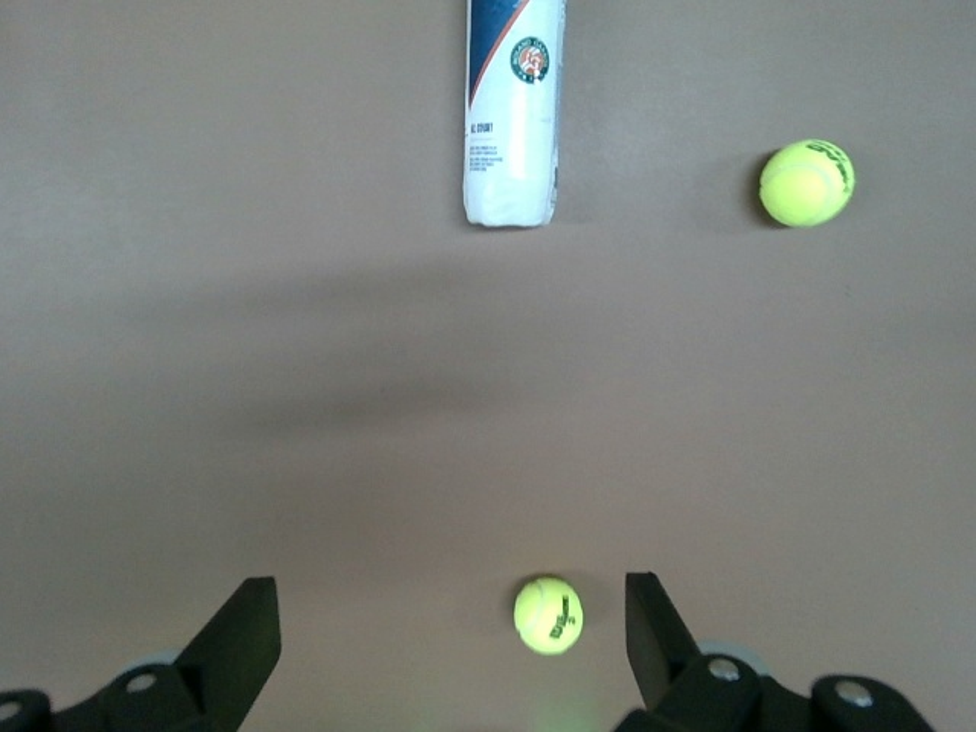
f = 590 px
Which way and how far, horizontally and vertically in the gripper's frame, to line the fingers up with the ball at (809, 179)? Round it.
Right: 10 inches, up: 7 inches
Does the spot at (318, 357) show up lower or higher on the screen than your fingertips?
Higher
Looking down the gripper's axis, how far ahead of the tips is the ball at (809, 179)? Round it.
12 inches
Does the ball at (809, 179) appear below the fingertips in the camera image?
No
